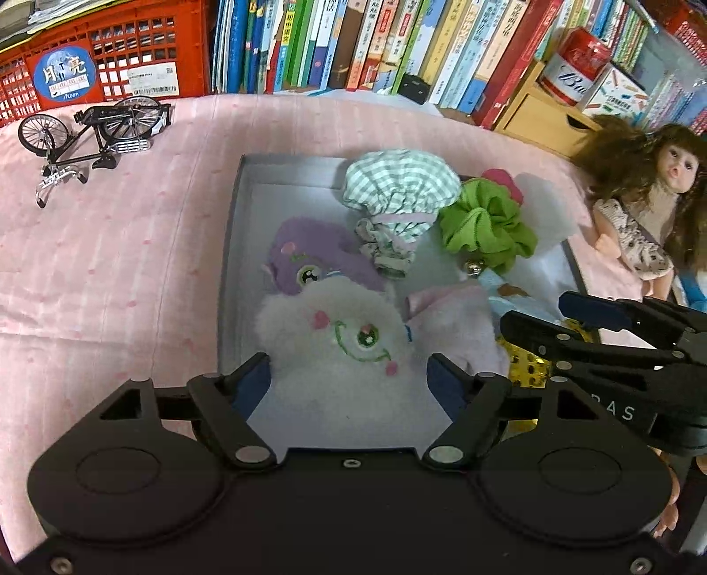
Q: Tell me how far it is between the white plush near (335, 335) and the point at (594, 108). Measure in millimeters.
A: They're about 494 millimeters apart.
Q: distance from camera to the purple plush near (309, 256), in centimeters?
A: 20.0 centimeters, roughly.
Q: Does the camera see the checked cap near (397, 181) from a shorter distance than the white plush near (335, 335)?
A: No
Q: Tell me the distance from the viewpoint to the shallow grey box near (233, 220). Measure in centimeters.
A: It's roughly 20.6 centimeters from the lens.
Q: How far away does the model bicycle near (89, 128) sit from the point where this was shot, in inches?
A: Looks like 9.2 inches.
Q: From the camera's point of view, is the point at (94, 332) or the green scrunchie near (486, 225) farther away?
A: The green scrunchie near (486, 225) is the more distant one.
